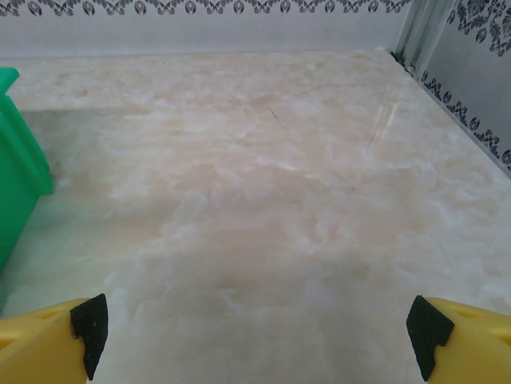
I need to move sideways to line up with the green bin at column 15, row 160, and the move is fifteen centimetres to the left.
The camera sees the green bin at column 15, row 160 at a depth of nineteen centimetres.
